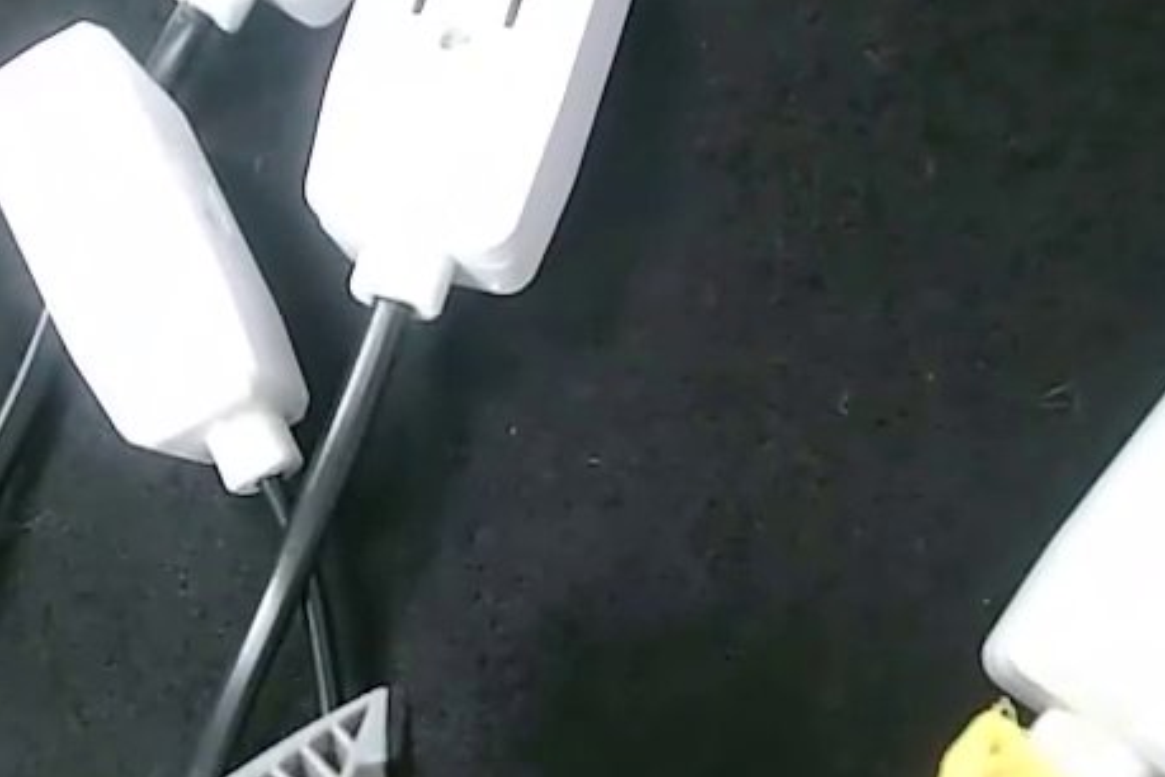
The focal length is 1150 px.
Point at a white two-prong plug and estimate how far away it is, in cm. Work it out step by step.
Location: (135, 252)
Edge pixels: (36, 47), (250, 487)
Apparent size = √((250 − 36)² + (487 − 47)²) = 489 px
Actual size ≈ 5.9 cm
Distance = focal length × actual size ÷ apparent size = 1150 × 5.9 ÷ 489 = 13.9 cm
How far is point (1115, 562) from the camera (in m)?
0.12
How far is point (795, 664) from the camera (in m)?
0.14
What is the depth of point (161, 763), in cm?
15.6
